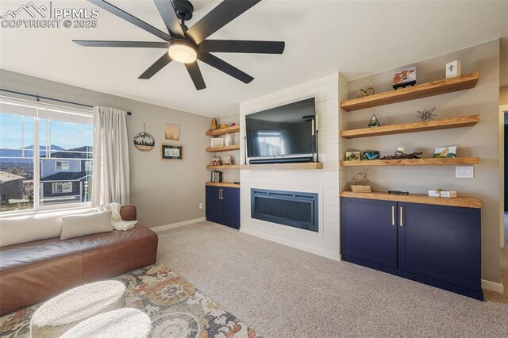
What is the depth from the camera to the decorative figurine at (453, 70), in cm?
212.5
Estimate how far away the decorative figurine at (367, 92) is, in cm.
278.8
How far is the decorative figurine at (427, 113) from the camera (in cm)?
242.6
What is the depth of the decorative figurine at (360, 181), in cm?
289.5
